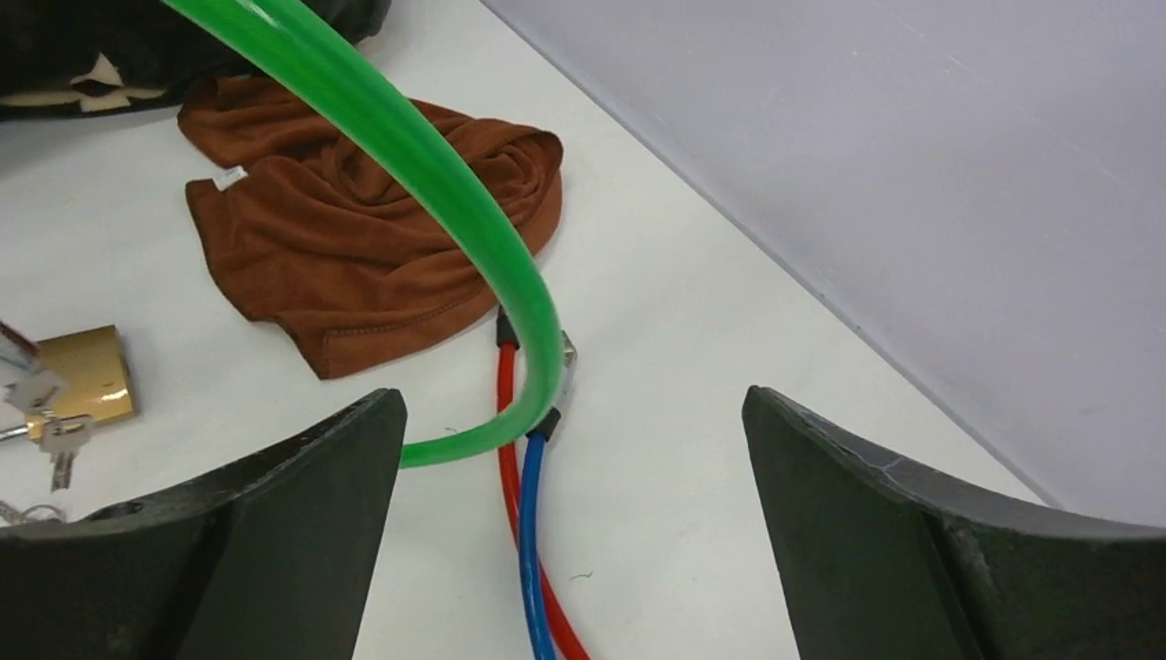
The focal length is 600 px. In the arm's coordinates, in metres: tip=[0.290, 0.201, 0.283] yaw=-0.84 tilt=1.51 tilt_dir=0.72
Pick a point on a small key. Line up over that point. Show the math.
Small key: pixel (66, 429)
Where the gripper would land: (446, 607)
Offset right in the image ≈ -0.232 m
Offset up in the image ≈ 0.079 m
Image right, in the arm's axes = (cos(yaw), sin(yaw)) = (cos(-0.84), sin(-0.84)) = (0.667, -0.745)
Image up, in the arm's axes = (-sin(yaw), cos(yaw)) = (0.745, 0.667)
Move = offset right × image right + offset up × image up = -0.232 × (0.667, -0.745) + 0.079 × (0.745, 0.667) = (-0.096, 0.226) m
Target = tip + move = (0.290, 0.201) + (-0.096, 0.226) = (0.194, 0.427) m
Distance to move = √((-0.096)² + 0.226²) = 0.246 m
Lined up already (within 0.02 m)? 0.246 ≥ 0.02, so no
